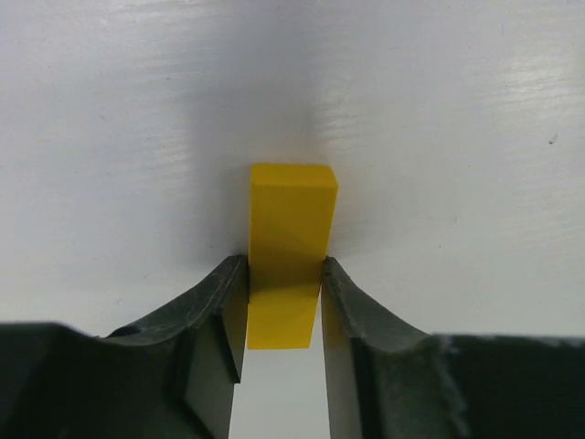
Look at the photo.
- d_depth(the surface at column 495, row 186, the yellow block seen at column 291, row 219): 0.020 m.
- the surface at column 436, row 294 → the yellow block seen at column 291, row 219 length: 0.098 m.
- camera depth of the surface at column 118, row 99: 0.111 m.
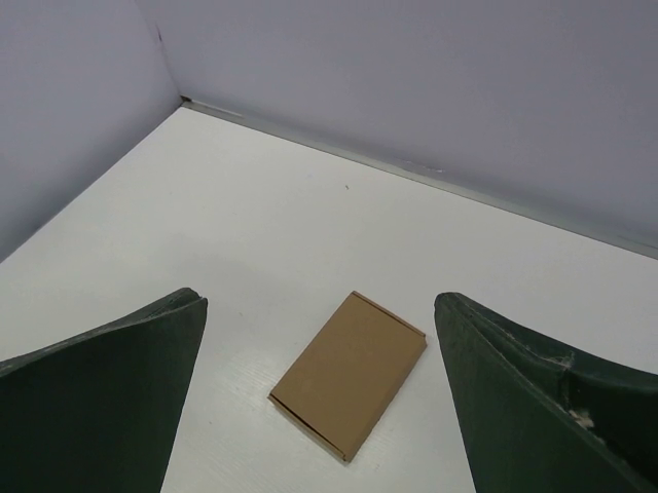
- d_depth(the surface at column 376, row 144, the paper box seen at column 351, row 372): 0.278 m.
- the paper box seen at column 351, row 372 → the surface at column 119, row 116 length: 0.806 m.
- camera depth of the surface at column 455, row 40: 0.599 m.
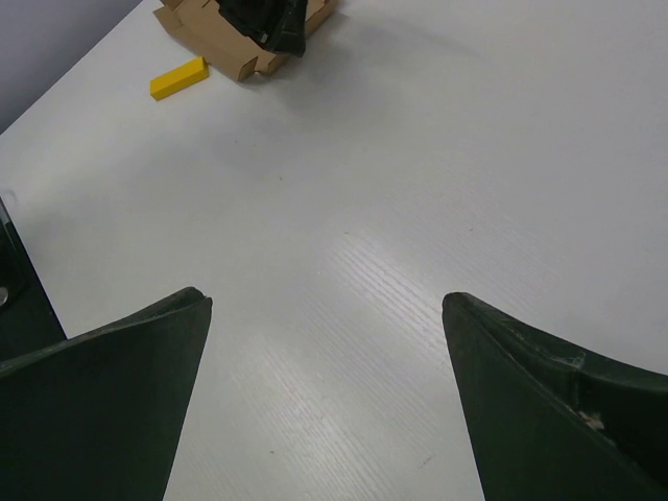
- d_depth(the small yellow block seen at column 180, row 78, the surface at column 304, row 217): 0.137 m.
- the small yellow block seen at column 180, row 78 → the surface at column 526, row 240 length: 0.488 m.
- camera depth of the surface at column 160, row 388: 0.108 m.
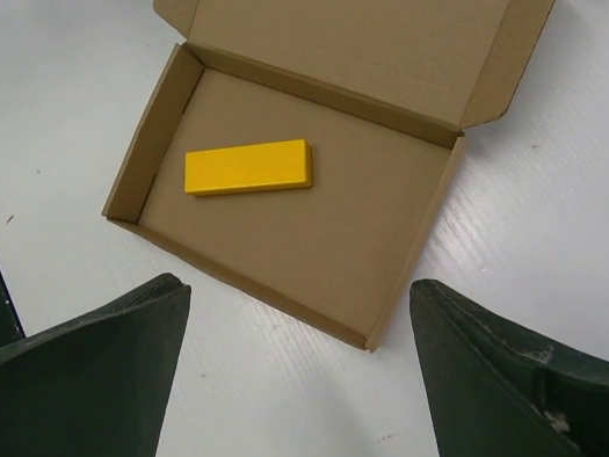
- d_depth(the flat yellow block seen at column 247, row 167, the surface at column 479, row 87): 0.060 m.
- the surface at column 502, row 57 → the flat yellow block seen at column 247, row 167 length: 0.163 m.
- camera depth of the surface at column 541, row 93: 0.270 m.
